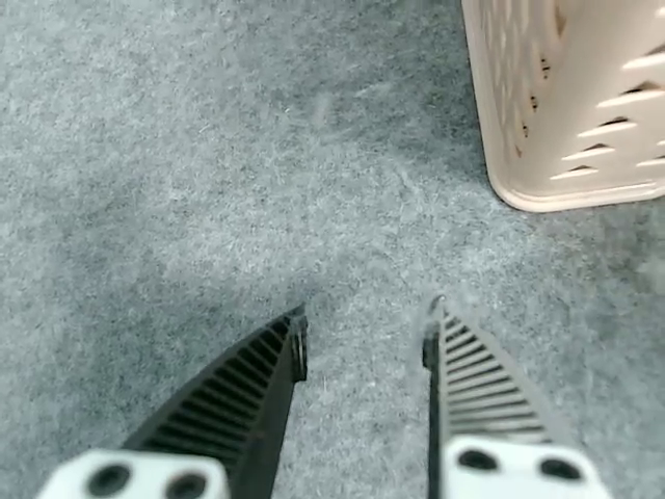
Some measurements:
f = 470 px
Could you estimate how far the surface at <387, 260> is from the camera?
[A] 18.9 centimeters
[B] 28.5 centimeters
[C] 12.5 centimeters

[A] 18.9 centimeters

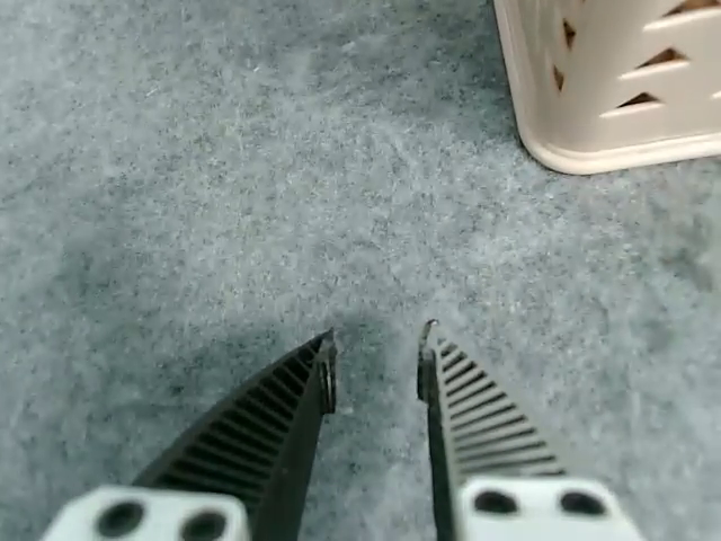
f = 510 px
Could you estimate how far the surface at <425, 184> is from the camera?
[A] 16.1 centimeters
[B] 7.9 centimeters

[A] 16.1 centimeters

